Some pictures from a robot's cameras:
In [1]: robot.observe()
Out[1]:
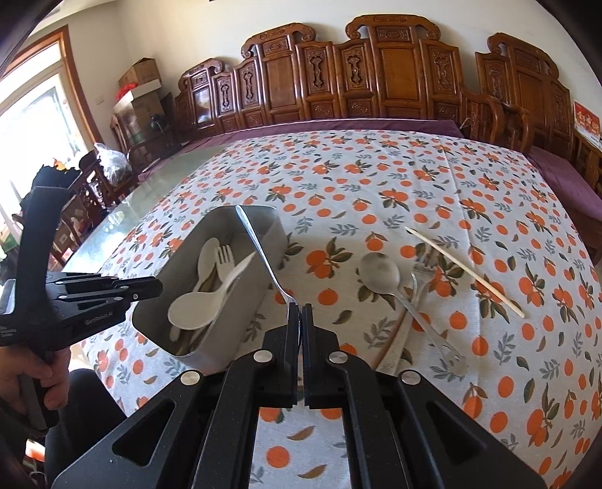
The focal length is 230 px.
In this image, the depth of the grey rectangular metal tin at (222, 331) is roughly 195mm.
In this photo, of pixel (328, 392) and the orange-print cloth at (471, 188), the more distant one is the orange-print cloth at (471, 188).
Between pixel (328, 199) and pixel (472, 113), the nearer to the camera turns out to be pixel (328, 199).
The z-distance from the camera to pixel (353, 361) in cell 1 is 74mm.
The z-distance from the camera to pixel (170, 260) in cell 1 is 263mm.
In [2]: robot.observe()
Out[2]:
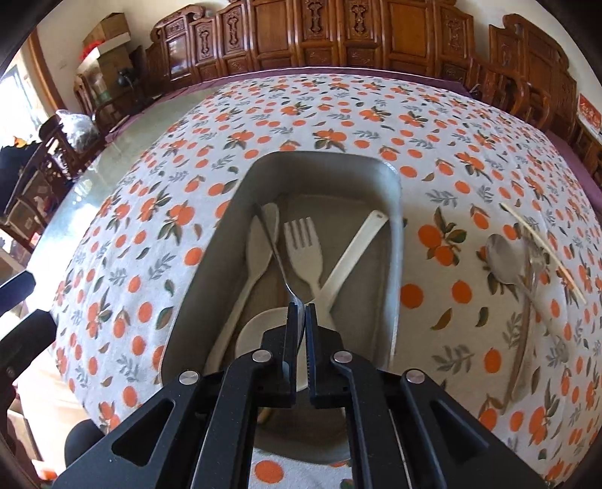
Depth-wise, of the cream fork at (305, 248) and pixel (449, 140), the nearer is the cream fork at (305, 248).
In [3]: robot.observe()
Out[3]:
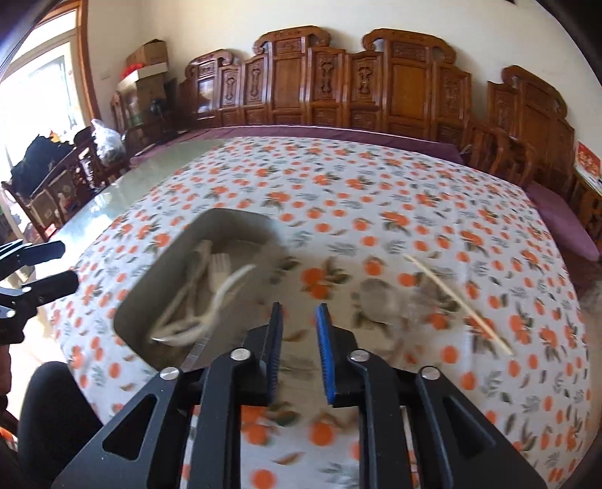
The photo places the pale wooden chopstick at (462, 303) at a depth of 220mm.
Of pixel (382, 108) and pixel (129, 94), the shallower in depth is pixel (382, 108).
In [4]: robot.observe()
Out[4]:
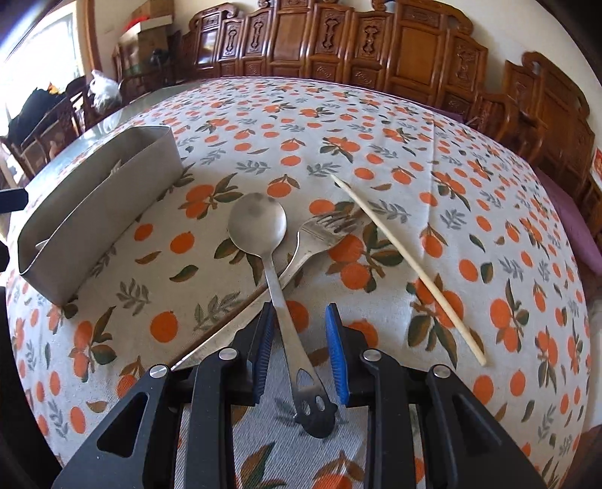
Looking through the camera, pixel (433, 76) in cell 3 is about 782mm away.
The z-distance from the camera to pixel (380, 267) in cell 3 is 275mm.
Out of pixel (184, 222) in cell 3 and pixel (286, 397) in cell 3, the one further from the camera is pixel (184, 222) in cell 3.
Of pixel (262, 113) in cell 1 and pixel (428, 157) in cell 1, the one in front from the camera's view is pixel (428, 157) in cell 1.
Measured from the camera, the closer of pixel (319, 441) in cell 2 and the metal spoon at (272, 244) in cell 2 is pixel (319, 441) in cell 2.
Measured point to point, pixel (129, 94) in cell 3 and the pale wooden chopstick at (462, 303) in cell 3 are 2299mm apart.
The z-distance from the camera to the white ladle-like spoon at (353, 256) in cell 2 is 179mm.
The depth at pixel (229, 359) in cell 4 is 73mm.
